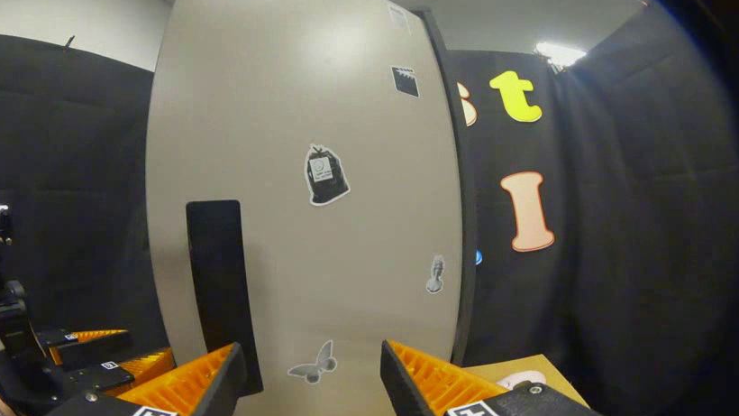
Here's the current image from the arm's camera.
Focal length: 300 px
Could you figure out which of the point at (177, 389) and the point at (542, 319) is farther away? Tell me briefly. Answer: That's the point at (542, 319).
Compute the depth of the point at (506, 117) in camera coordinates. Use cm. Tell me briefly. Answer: Its depth is about 98 centimetres.
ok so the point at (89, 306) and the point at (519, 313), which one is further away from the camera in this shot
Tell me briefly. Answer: The point at (519, 313) is the farther one.
